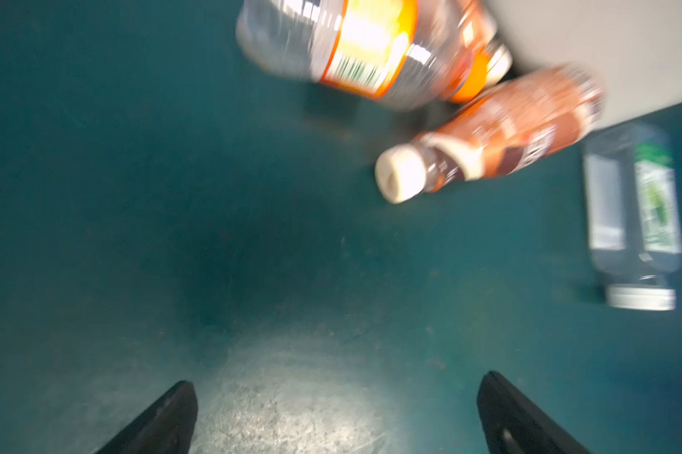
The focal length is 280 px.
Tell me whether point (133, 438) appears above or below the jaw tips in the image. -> below
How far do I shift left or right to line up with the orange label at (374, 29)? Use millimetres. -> right 22
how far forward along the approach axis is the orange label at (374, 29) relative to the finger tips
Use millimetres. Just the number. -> 102
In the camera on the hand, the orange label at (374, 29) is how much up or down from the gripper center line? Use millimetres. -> up 107
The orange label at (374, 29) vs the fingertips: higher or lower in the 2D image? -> higher
